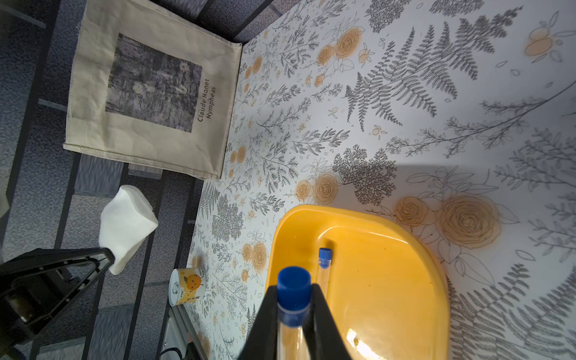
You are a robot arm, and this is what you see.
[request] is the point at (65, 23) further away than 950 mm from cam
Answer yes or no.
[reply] no
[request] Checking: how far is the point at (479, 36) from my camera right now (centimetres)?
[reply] 17.6
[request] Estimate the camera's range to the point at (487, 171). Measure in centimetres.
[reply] 15.9
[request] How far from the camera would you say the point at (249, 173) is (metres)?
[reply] 0.421
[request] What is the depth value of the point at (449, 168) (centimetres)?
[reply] 17.7
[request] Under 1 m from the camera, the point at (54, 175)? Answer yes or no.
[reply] yes
